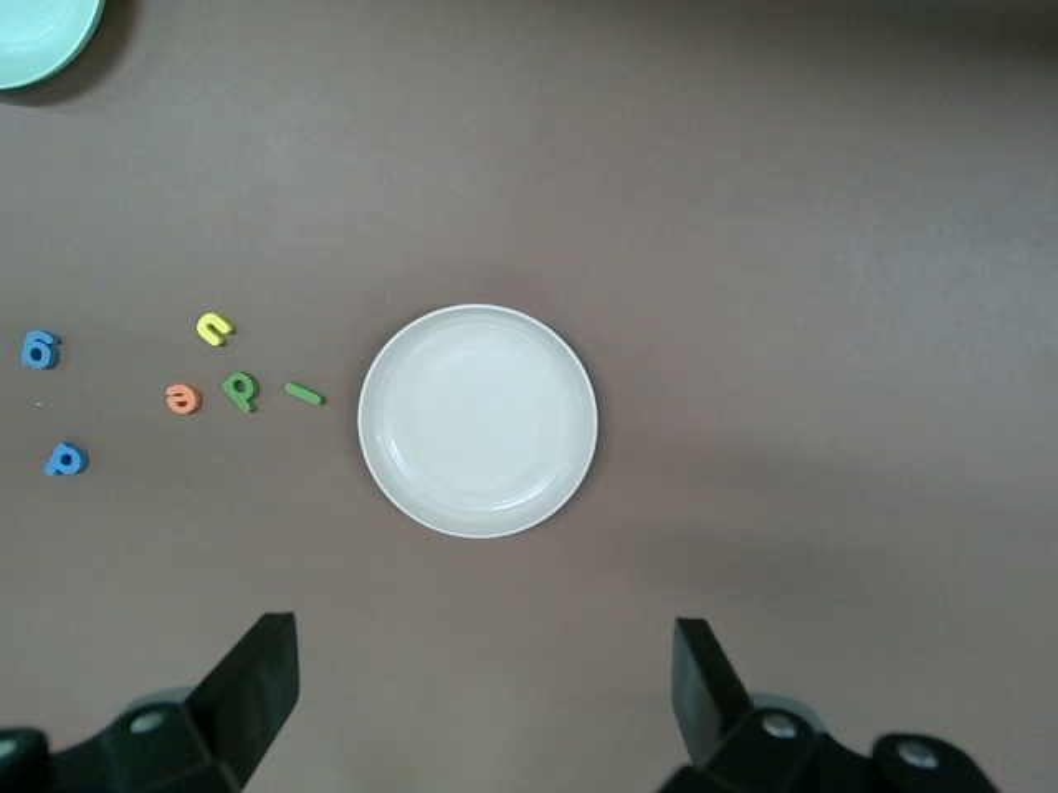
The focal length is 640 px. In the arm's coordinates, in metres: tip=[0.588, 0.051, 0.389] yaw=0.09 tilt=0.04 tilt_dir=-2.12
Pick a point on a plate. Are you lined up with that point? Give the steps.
Plate: pixel (480, 417)
Spot straight below the gripper: (528, 400)
Error right in the image ≈ -0.041 m
Error up in the image ≈ -0.014 m
Image right, in the arm's axes = (cos(yaw), sin(yaw)) = (cos(0.09), sin(0.09)) = (0.996, 0.090)
Image up, in the arm's axes = (-sin(yaw), cos(yaw)) = (-0.090, 0.996)
Move = error right × image right + error up × image up = -0.041 × (0.996, 0.090) + (-0.014) × (-0.090, 0.996) = (-0.040, -0.018) m
Target = tip + move = (0.588, 0.051) + (-0.040, -0.018) = (0.548, 0.033) m
Length of the move = √((-0.040)² + (-0.018)²) = 0.044 m
Lined up (within 0.02 m)? 0.044 ≥ 0.02, so no
